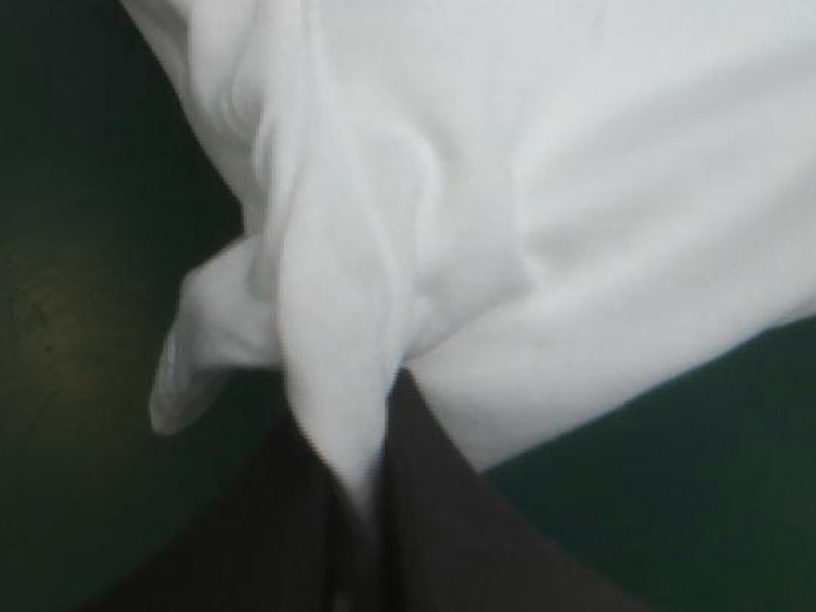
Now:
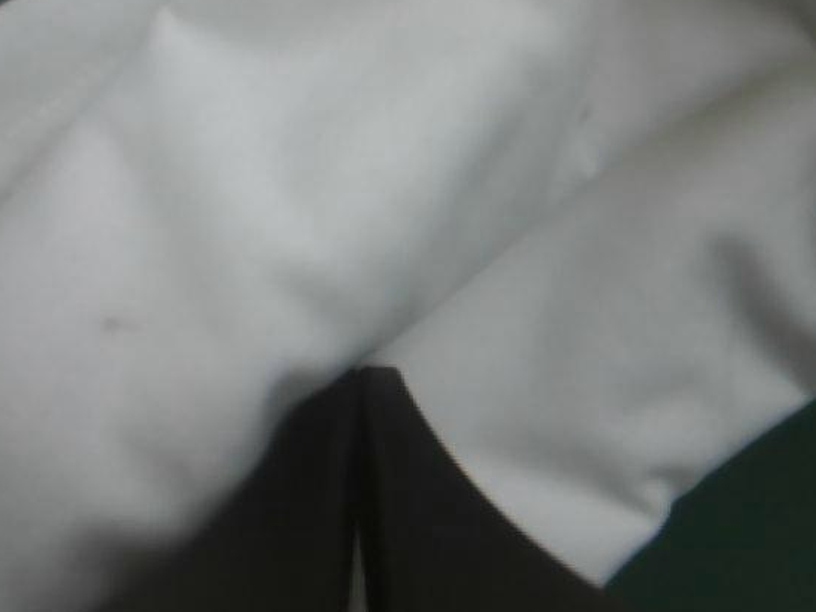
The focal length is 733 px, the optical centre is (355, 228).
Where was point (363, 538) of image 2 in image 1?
on the gripper
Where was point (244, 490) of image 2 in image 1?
on the gripper
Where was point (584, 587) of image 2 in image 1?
on the gripper
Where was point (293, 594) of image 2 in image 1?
on the gripper
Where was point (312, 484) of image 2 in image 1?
on the gripper
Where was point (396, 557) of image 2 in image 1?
on the gripper
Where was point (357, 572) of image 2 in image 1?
on the gripper
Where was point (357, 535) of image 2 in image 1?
on the gripper
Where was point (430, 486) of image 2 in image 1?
on the gripper
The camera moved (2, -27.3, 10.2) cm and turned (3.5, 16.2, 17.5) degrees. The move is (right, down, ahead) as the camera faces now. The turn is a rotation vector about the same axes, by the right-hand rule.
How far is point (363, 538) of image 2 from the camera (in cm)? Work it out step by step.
Same point in image 1: it moves with the camera, so can't triangulate
Depth ≈ 10.5 cm
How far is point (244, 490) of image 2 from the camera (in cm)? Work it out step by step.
Same point in image 1: it moves with the camera, so can't triangulate
Depth ≈ 8.1 cm
